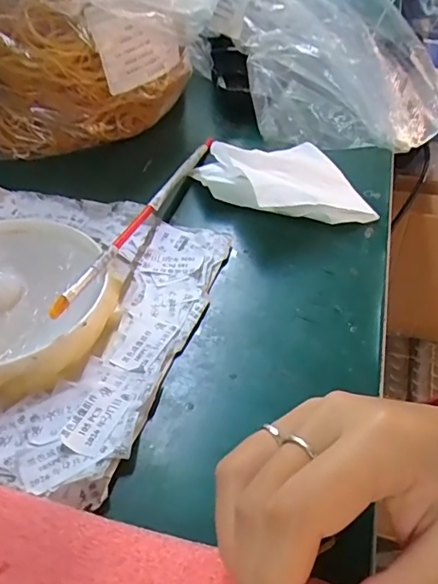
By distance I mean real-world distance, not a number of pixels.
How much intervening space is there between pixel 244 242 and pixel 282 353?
0.10 m

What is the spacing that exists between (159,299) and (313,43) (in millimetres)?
276

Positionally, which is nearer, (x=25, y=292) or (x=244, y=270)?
(x=25, y=292)

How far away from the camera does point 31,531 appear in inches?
7.47

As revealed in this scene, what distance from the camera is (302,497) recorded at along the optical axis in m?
0.14

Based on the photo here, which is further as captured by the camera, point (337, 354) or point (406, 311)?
point (406, 311)

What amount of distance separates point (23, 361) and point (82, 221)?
0.14 meters

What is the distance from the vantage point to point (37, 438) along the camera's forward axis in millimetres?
227

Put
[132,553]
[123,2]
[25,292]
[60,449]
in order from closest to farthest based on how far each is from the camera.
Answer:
[132,553]
[60,449]
[25,292]
[123,2]

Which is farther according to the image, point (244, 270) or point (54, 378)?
point (244, 270)

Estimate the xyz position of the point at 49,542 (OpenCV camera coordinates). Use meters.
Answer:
(-0.063, 0.095, 0.186)

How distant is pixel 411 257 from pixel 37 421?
71.4cm

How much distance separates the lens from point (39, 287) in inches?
11.34

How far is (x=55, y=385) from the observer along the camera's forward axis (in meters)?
0.25

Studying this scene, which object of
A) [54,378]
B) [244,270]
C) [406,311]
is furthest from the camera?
[406,311]

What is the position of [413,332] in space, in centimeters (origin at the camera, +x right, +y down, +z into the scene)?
(36.4, 7.6, 89.5)

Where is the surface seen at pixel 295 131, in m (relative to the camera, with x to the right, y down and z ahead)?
(0.066, -0.135, 0.426)

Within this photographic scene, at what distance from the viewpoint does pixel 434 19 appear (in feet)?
6.90

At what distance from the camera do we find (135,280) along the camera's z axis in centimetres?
30.6

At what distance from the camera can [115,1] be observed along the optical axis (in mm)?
352

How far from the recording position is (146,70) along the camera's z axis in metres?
0.40

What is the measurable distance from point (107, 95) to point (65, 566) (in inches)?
12.89

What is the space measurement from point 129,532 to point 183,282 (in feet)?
0.50
